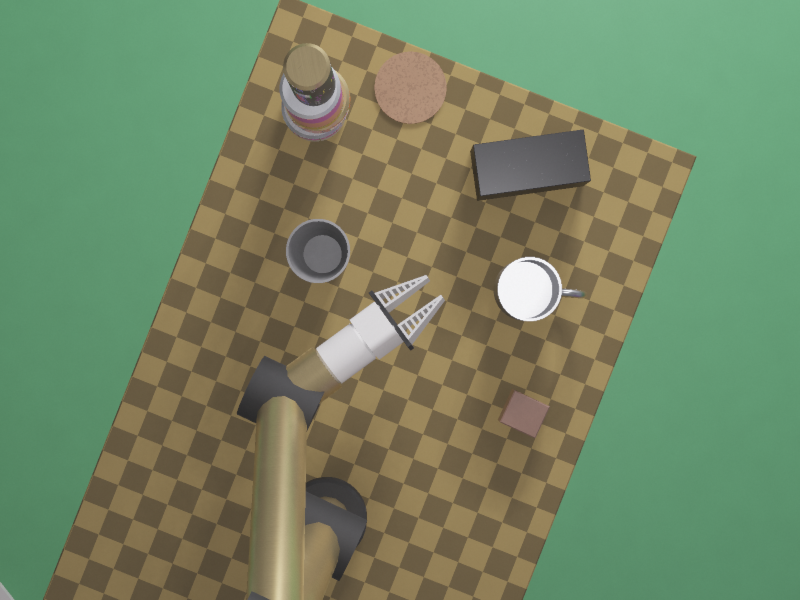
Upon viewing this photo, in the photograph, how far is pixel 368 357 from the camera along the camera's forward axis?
1.823 m

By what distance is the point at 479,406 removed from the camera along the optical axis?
1.943 meters

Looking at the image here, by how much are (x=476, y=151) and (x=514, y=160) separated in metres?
0.050

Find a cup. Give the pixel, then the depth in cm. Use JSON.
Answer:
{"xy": [318, 250], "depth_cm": 194.0}

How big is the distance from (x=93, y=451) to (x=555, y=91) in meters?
1.046

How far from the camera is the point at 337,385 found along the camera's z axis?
1824 mm

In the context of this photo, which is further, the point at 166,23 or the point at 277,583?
the point at 166,23

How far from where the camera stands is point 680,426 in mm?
2617

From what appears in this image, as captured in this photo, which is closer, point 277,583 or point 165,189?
point 277,583

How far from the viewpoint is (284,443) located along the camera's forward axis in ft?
5.704

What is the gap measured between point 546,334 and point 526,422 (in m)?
0.125

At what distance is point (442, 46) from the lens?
262.2cm

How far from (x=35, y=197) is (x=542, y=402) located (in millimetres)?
1126

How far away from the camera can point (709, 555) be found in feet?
8.581

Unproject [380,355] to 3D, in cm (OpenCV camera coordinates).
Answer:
(-2.4, 7.0, 183.8)

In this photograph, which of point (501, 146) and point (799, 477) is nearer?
point (501, 146)

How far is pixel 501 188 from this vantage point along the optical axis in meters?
1.861

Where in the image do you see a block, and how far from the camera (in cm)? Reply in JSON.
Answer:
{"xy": [523, 413], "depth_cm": 189.8}

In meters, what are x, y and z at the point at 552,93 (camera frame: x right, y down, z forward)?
(0.273, -0.369, 2.621)
